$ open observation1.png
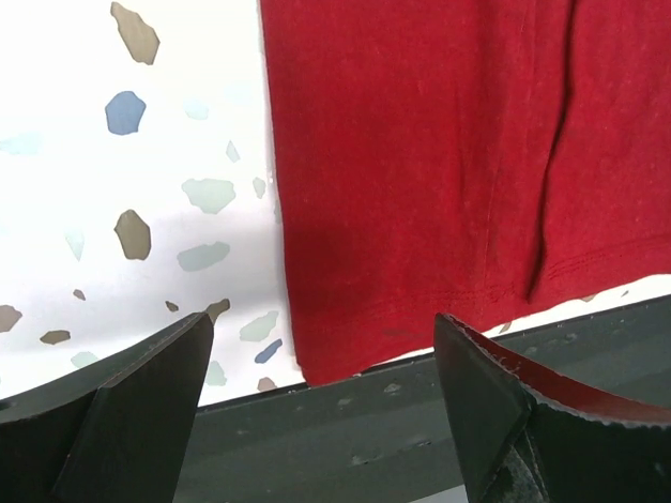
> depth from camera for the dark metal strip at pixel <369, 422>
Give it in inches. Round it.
It's about 9 inches away.
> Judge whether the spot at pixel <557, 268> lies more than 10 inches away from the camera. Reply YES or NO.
NO
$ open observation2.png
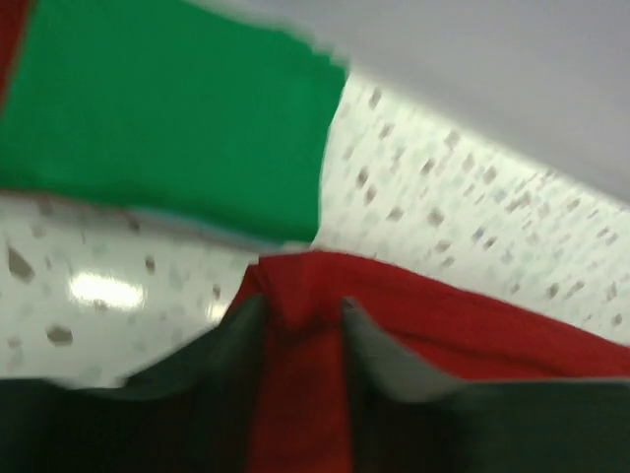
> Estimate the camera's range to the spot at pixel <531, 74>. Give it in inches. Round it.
About 19 inches from the camera.
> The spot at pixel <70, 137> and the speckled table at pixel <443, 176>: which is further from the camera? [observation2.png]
Farther: the speckled table at pixel <443, 176>
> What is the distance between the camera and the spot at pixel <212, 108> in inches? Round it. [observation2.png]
The spot at pixel <212, 108> sits about 12 inches away.
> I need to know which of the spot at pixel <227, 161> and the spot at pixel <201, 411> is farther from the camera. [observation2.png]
Looks like the spot at pixel <227, 161>.
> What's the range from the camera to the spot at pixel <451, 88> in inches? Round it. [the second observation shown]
The camera is 21 inches from the spot at pixel <451, 88>.
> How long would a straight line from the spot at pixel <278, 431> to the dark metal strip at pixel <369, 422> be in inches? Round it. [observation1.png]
My estimate is 2 inches.
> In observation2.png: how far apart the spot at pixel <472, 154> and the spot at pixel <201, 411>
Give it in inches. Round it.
roughly 22 inches
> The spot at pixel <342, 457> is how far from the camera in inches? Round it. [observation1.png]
9 inches from the camera.
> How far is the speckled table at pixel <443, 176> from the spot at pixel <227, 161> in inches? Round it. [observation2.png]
approx 13 inches
